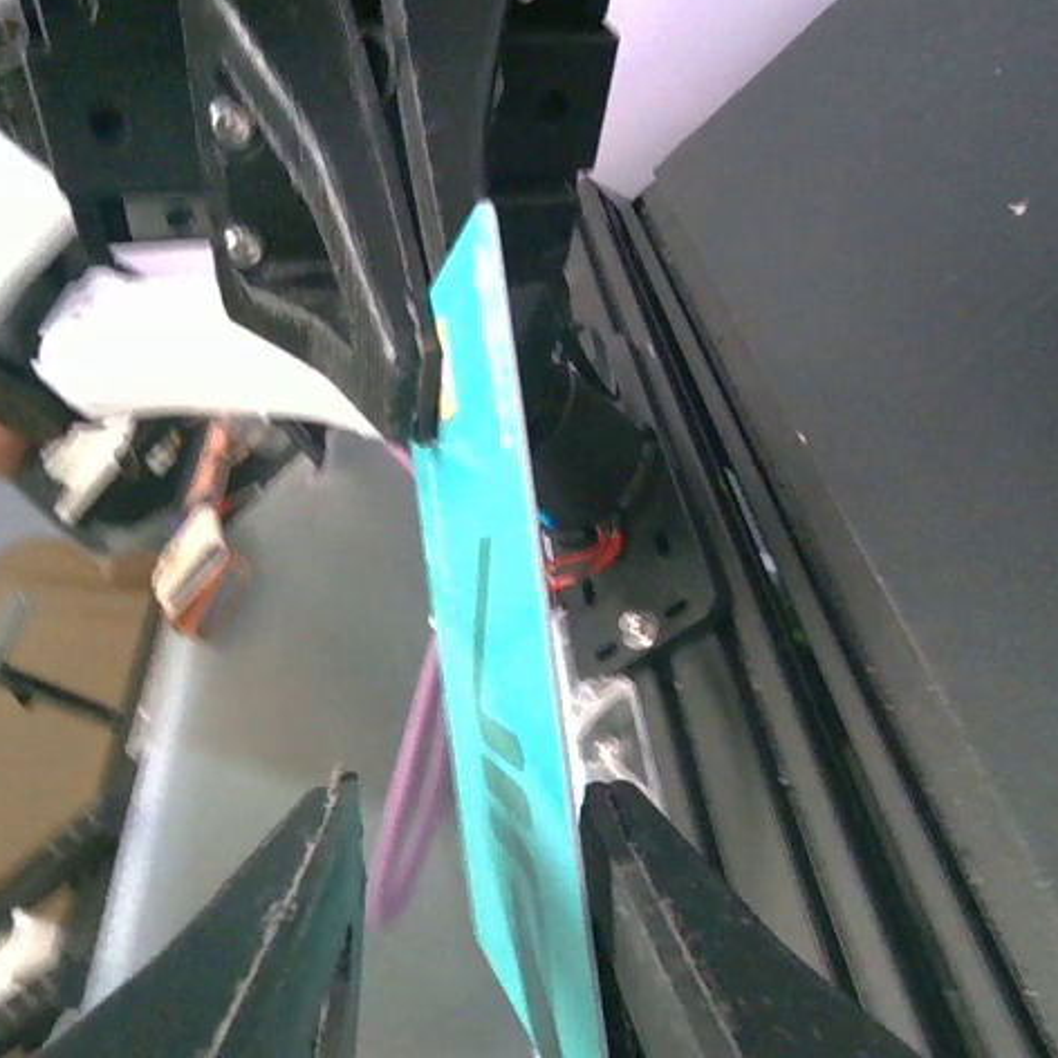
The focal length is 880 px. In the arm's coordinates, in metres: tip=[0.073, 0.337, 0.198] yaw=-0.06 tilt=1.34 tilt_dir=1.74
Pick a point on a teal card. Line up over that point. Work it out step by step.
Teal card: pixel (471, 476)
Where the gripper would land: (508, 845)
Gap right in the image ≈ 0.019 m (measured in the arm's xy plane; from this camera angle, the point appears left of the landing spot)
Gap up in the image ≈ 0.028 m
Image right, in the arm's axes = (cos(yaw), sin(yaw)) = (cos(-0.06), sin(-0.06)) = (0.998, -0.060)
Image up, in the arm's axes = (-sin(yaw), cos(yaw)) = (0.060, 0.998)
Move = gap right · image right + gap up · image up = 0.019 · (0.998, -0.060) + 0.028 · (0.060, 0.998) = (0.021, 0.027) m
Goal = tip + move = (0.073, 0.337) + (0.021, 0.027) = (0.094, 0.364) m
Distance to move = √(0.021² + 0.027²) = 0.034 m
Lined up already (within 0.02 m)? 0.034 ≥ 0.02, so no
